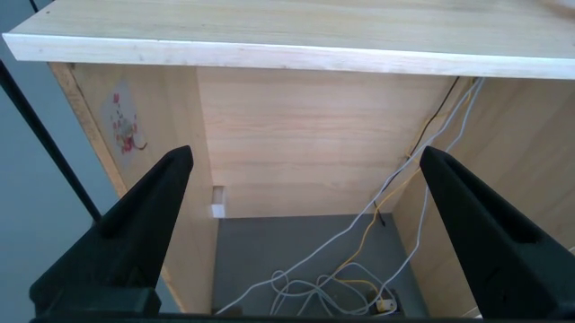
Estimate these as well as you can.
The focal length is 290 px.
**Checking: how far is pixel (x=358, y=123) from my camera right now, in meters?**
approx. 0.857 meters

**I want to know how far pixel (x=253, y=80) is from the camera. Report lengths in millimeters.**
approx. 720 millimeters

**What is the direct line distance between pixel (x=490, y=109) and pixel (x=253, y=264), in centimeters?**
approx. 83.3 centimeters

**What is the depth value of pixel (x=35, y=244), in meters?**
approx. 1.093 meters

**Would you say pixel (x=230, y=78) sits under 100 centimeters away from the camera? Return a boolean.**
true

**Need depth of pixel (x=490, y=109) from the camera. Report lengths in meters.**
approx. 0.722 meters

